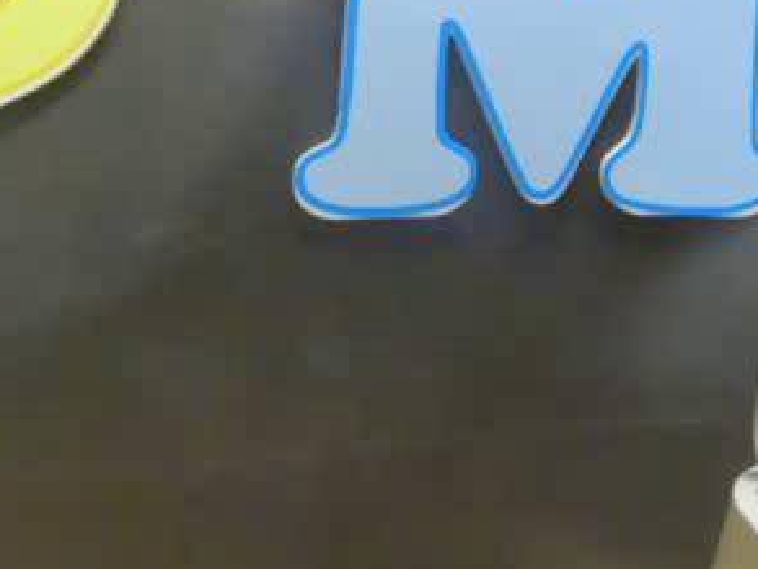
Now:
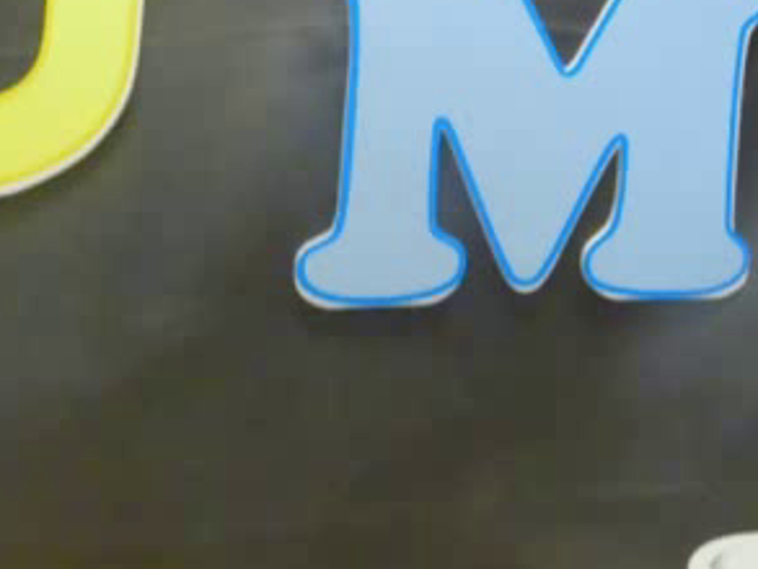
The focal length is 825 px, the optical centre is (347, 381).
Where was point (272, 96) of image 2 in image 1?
[269, 4]
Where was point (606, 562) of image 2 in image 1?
[635, 497]
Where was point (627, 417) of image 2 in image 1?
[652, 343]
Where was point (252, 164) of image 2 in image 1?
[248, 74]
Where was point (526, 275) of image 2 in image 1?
[541, 186]
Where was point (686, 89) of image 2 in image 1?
out of view
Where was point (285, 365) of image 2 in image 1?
[285, 284]
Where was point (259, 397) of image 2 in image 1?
[259, 319]
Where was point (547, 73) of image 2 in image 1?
out of view
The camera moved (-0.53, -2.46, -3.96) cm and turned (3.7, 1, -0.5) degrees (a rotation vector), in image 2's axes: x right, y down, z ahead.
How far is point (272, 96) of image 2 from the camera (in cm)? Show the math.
Same point in image 1: (269, 4)
Lens distortion: too large to triangulate
Depth ≈ 56.1 cm
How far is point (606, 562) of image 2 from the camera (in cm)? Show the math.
Same point in image 1: (635, 497)
Lens distortion: too large to triangulate
Depth ≈ 65.2 cm
